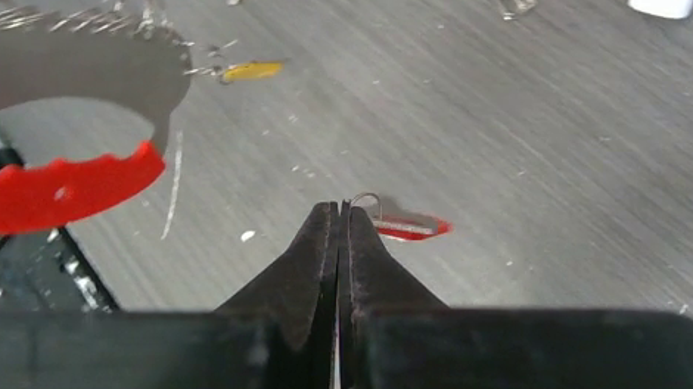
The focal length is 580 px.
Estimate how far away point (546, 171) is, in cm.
32.2
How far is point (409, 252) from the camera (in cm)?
34.8
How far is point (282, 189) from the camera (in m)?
0.387
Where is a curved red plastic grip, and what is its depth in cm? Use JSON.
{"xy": [19, 199], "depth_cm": 23.1}
